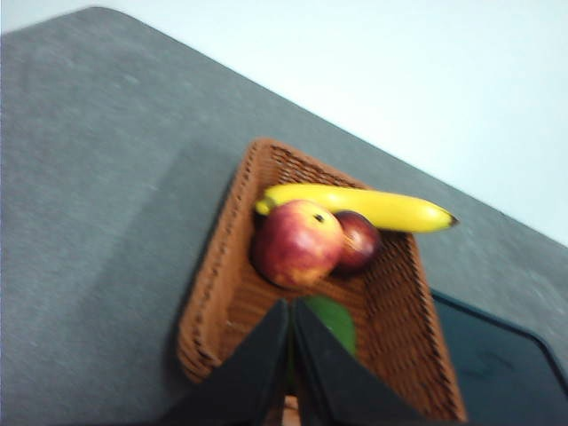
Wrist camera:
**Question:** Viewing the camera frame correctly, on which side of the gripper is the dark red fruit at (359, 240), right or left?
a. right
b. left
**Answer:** a

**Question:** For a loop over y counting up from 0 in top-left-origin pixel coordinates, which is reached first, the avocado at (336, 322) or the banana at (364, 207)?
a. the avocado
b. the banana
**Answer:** b

